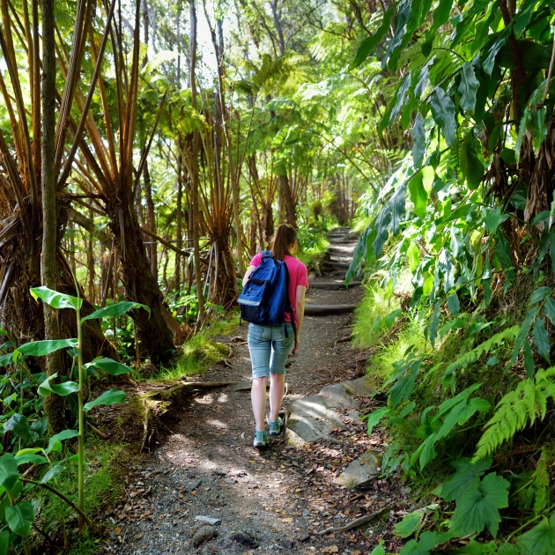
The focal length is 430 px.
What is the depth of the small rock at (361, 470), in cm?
242.4
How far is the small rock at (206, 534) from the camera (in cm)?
200.2
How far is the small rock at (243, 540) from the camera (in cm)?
197.3
